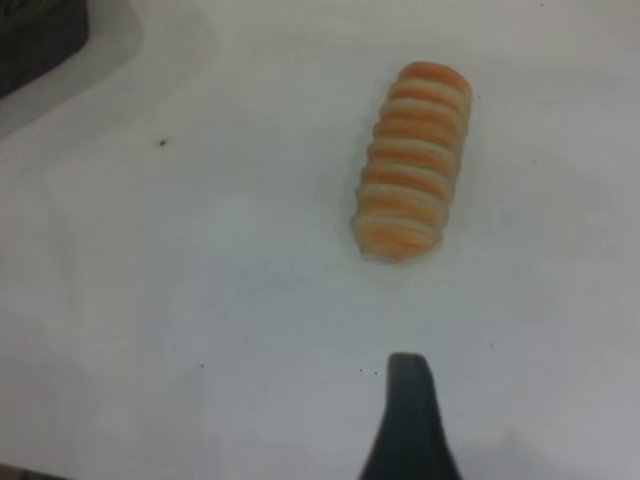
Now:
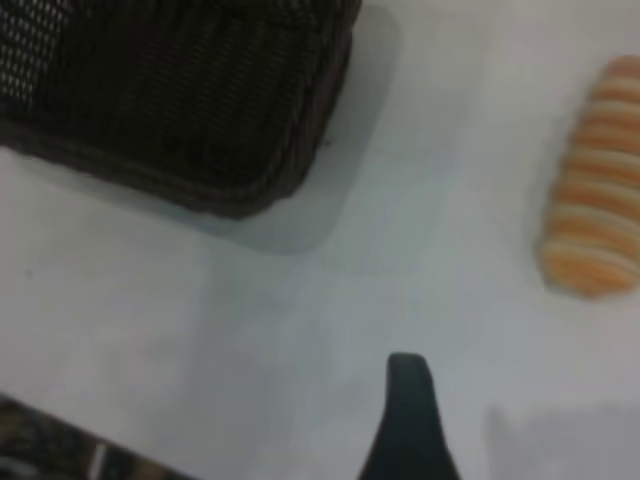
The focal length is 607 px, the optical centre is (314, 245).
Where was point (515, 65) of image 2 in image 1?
[329, 71]
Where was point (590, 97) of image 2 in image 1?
[389, 97]
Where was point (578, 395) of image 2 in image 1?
[392, 346]
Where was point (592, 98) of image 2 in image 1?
[390, 97]
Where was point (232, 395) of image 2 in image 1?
[74, 384]
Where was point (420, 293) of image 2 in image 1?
[256, 271]
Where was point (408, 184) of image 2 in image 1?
[242, 175]
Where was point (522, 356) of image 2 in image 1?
[345, 318]
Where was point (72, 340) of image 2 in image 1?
out of view
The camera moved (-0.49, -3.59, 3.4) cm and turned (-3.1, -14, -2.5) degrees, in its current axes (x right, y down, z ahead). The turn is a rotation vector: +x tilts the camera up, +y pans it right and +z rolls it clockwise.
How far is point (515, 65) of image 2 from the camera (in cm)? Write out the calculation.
Same point in image 1: (329, 71)
Lens distortion: small
Corrected for the turn = (329, 71) rotated by (3.1, 14, 2.5) degrees = (492, 31)
Parallax in y = 31 − 65 = -34 px
Pixels from centre = 31 − 245 = -214 px
Depth = (focal length × move down − pixels from centre × move ahead) / parallax = (607 × (-3.59) − (-214) × 3.4) / (-34) = (-2179.13 − (-727.6)) / (-34) = -1451.53 / (-34) = 42.7 cm
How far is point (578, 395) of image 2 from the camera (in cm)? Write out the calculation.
Same point in image 1: (392, 346)
Lens distortion: small
Corrected for the turn = (392, 346) rotated by (3.1, 14, 2.5) degrees = (545, 325)
Parallax in y = 325 − 395 = -70 px
Pixels from centre = 325 − 245 = 80 px
Depth = (focal length × move down − pixels from centre × move ahead) / parallax = (607 × (-3.59) − 80 × 3.4) / (-70) = (-2179.13 − 272) / (-70) = -2451.13 / (-70) = 35.0 cm
